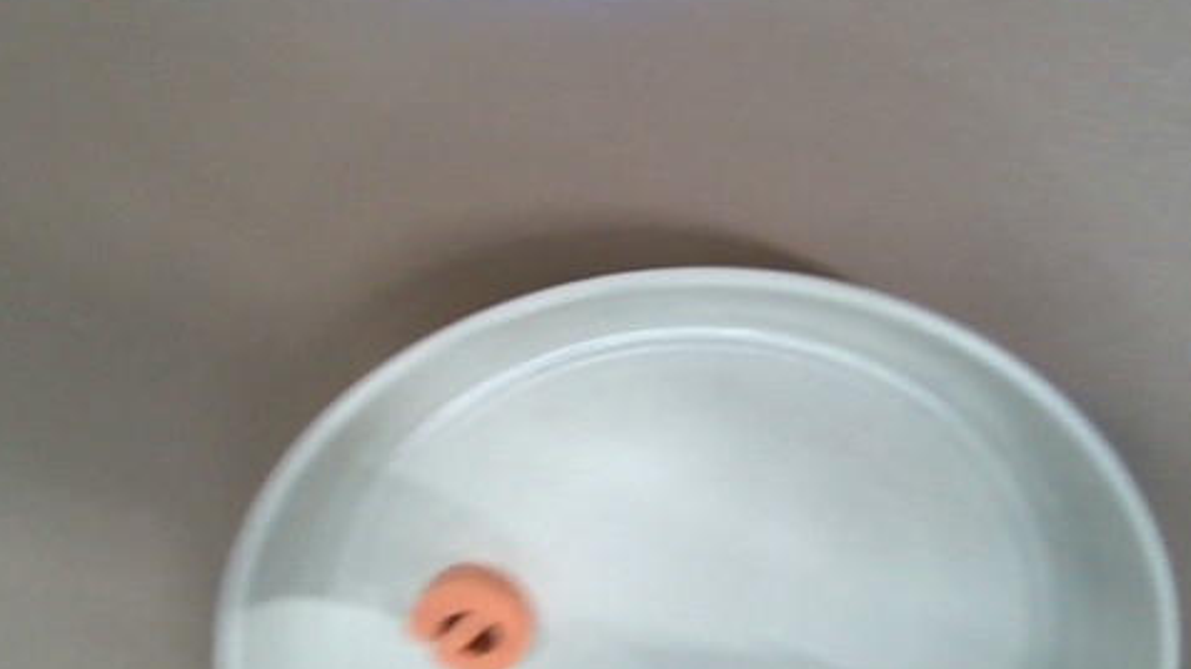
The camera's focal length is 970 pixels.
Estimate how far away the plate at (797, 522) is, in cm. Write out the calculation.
Physical size ~ 18.6 cm
Edges: (237, 542), (1177, 626)
Size in pixels = sqrt((1177 - 237)**2 + (626 - 542)**2) = 944 px
Depth = focal length * physical size / size in pixels = 970 * 18.6 / 944 = 19.1 cm
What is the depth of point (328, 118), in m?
0.179
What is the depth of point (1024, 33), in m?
0.171
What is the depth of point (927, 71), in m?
0.174
